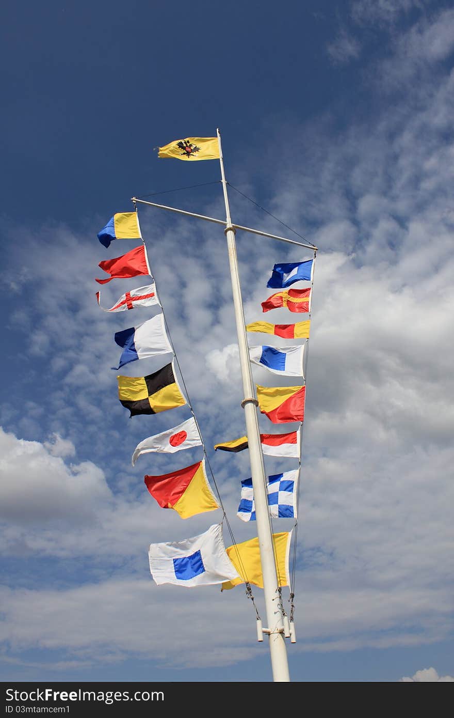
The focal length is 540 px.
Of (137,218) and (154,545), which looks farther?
(137,218)

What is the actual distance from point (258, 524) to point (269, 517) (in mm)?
316

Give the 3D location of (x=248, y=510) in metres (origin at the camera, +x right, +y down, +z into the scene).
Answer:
(0.59, 4.14, 14.69)

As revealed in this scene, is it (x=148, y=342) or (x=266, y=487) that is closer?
(x=266, y=487)

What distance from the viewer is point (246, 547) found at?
1365 cm

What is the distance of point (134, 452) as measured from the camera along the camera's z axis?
48.3 ft

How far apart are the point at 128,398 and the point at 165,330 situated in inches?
95.0

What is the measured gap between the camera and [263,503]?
40.9ft

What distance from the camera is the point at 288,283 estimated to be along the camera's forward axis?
18.4 metres

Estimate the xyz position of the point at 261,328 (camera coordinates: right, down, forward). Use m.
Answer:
(1.07, -0.96, 16.83)

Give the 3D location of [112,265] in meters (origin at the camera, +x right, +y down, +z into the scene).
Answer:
(-3.90, -3.18, 18.23)

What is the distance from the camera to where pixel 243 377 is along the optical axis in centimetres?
1439

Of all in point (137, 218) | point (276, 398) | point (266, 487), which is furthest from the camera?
point (137, 218)

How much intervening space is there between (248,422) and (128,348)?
199 inches

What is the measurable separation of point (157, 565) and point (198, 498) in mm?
1925

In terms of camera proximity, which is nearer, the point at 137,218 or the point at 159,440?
the point at 159,440

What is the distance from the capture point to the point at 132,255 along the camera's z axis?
18203mm

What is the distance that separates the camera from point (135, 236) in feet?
61.2

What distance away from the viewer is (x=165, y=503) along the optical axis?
14.4 meters

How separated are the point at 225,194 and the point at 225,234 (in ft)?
5.38

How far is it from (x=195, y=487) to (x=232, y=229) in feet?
26.3

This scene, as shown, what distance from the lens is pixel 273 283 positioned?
18.5 meters

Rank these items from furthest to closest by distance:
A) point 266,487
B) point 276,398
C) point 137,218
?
point 137,218
point 276,398
point 266,487
